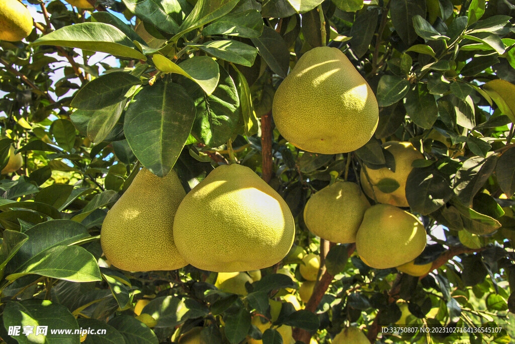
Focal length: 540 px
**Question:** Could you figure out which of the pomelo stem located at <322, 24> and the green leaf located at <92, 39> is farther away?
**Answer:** The pomelo stem

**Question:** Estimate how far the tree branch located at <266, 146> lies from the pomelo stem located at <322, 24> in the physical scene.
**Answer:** 28.8 cm

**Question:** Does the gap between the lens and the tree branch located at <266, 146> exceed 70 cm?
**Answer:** Yes

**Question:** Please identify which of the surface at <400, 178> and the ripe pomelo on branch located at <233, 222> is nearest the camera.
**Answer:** The ripe pomelo on branch located at <233, 222>

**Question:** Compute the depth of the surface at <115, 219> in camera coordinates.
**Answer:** 69.3 cm

